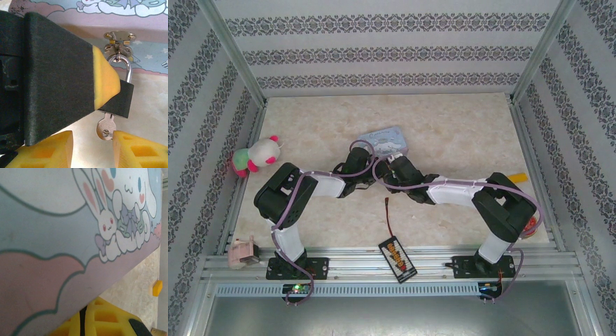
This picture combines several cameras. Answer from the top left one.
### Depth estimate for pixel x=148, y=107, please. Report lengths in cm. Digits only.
13.6

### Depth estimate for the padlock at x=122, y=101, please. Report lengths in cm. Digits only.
10.5

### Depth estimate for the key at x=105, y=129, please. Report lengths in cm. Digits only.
10.9

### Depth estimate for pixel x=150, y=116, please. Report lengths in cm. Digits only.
13.3

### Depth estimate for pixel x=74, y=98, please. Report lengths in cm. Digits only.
6.7

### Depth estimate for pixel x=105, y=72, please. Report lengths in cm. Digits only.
8.1

